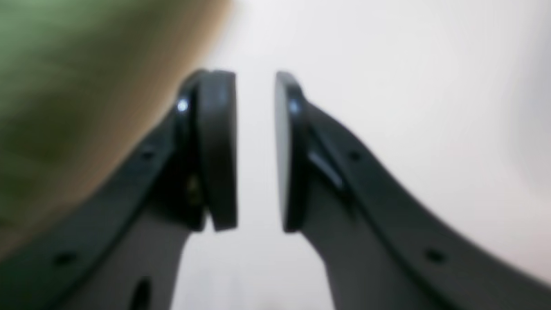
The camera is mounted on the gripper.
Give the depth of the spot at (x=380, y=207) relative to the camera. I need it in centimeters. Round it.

7 cm

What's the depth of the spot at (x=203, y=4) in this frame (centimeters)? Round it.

20 cm

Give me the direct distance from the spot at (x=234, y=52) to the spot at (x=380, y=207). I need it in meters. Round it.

0.15 m

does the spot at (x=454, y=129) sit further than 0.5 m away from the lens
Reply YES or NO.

NO

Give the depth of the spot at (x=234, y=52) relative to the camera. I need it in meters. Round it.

0.20 m

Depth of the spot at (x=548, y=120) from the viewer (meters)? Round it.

0.24 m

